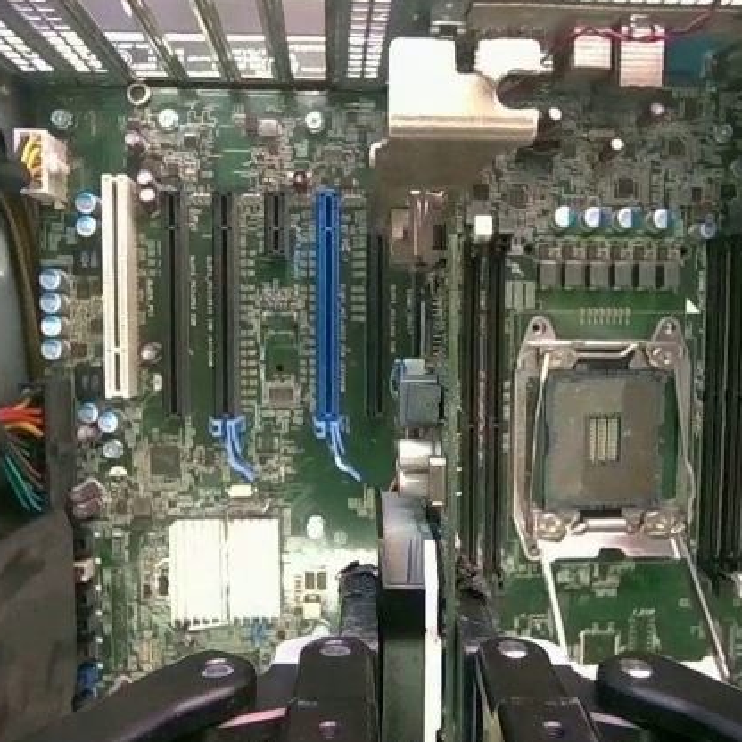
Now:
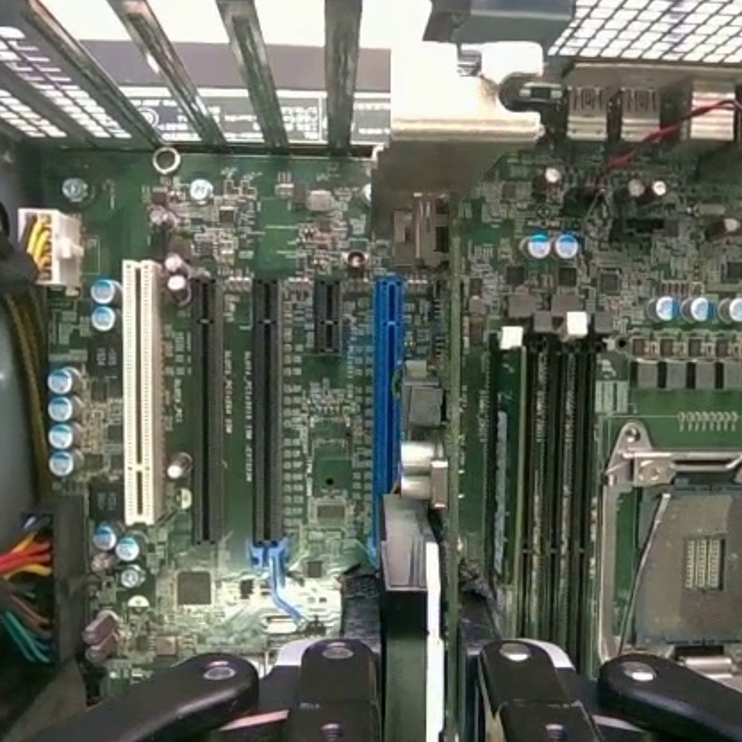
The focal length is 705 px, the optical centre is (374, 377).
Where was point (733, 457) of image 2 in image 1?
[626, 346]
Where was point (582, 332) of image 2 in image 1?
[488, 233]
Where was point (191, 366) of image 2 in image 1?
[161, 268]
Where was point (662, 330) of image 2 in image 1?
[563, 238]
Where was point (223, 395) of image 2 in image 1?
[189, 293]
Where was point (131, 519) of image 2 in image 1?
[110, 394]
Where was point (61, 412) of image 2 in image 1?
[51, 305]
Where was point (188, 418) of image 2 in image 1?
[158, 312]
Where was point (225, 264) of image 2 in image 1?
[189, 182]
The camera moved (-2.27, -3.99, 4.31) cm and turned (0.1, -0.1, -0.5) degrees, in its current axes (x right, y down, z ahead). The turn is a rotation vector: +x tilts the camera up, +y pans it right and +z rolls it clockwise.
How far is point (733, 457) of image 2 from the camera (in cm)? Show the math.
Same point in image 1: (626, 346)
Lens distortion: small
Corrected for the turn = (626, 346) rotated by (-0.1, 0.1, 0.5) degrees = (628, 349)
Disparity in y = 349 - 457 = -108 px
Pixels from centre = 349 - 377 = -28 px
Depth = (focal length * move down - pixels from centre * move ahead) / disparity = (705 * (-3.99) - (-28) * 4.31) / (-108) = (-2812.95 - (-120.68)) / (-108) = -2692.27 / (-108) = 24.9 cm
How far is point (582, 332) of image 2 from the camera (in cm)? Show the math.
Same point in image 1: (488, 233)
Lens distortion: small
Corrected for the turn = (488, 233) rotated by (-0.1, 0.1, 0.5) degrees = (490, 235)
Disparity in y = 235 - 332 = -97 px
Pixels from centre = 235 - 377 = -142 px
Depth = (focal length * move down - pixels from centre * move ahead) / disparity = (705 * (-3.99) - (-142) * 4.31) / (-97) = (-2812.95 - (-612.02)) / (-97) = -2200.93 / (-97) = 22.7 cm
